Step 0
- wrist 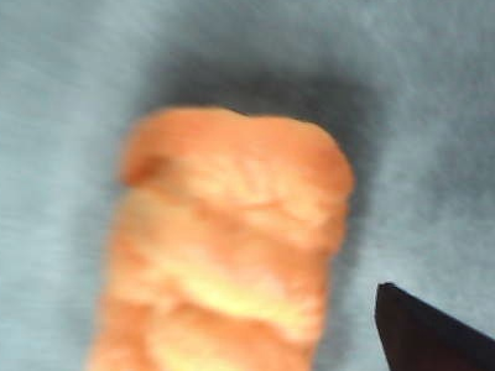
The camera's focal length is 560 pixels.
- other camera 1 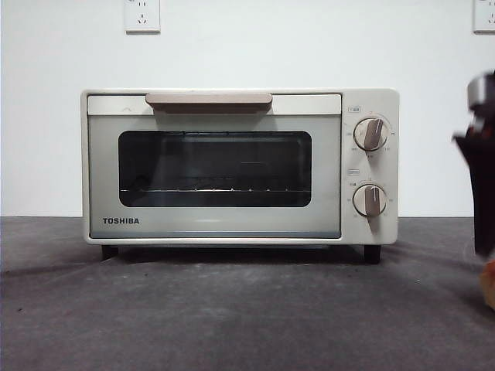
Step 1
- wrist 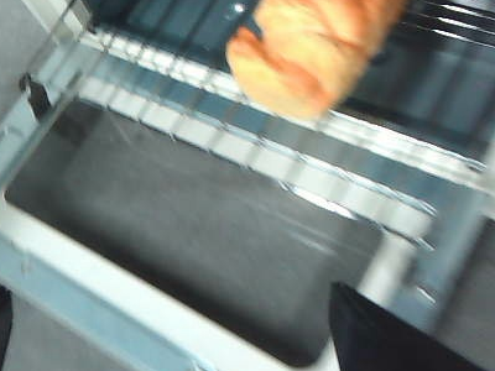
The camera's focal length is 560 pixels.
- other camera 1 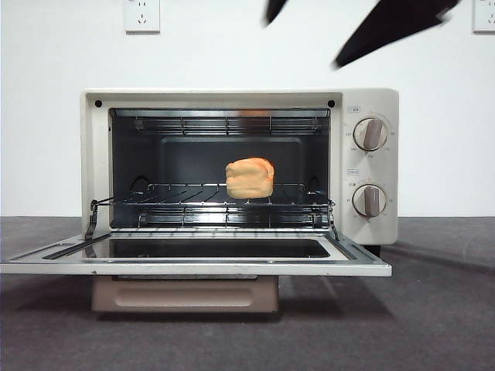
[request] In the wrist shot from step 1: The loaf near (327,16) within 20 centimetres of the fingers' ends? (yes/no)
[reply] Yes
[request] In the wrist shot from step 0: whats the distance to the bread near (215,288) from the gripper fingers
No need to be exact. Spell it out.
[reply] One centimetre
